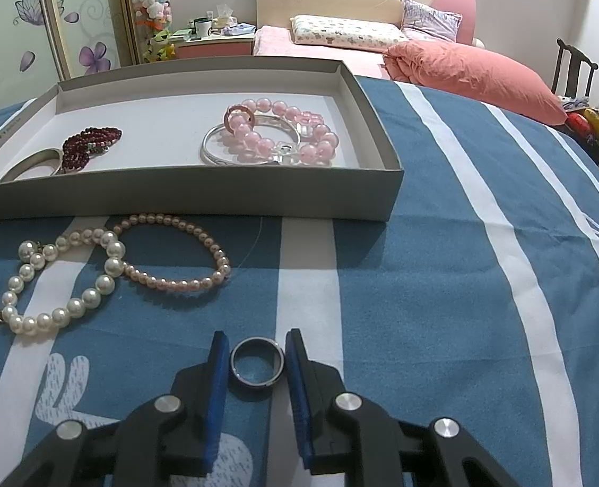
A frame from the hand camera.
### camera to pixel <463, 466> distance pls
5.6 cm

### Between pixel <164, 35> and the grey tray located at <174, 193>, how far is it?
210.8 cm

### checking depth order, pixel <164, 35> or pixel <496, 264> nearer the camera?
Pixel <496, 264>

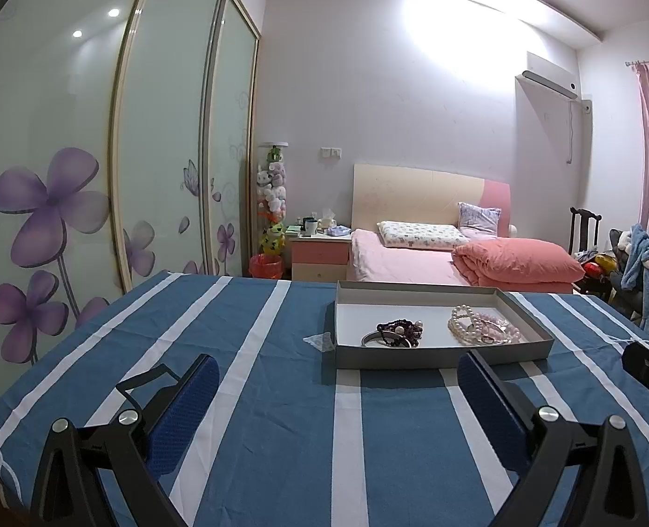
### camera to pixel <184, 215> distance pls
138.8 cm

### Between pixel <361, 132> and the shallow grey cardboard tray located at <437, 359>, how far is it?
229.0 cm

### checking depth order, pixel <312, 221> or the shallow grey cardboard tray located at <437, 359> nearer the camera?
The shallow grey cardboard tray located at <437, 359>

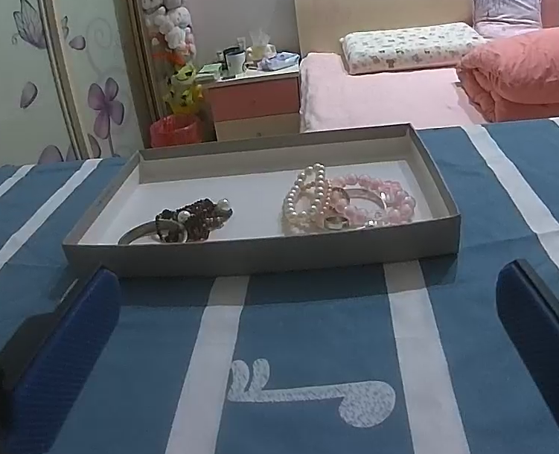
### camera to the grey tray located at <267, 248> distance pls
34.6 cm

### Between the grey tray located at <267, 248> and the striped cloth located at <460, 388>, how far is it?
17.3 cm

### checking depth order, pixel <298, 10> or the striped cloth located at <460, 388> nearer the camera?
The striped cloth located at <460, 388>

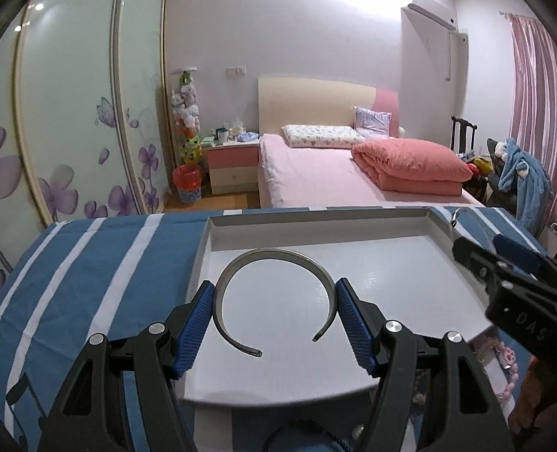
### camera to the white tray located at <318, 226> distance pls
28.3 cm

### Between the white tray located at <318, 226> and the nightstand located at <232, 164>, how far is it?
172.3 cm

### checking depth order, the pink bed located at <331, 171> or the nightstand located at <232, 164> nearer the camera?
The pink bed

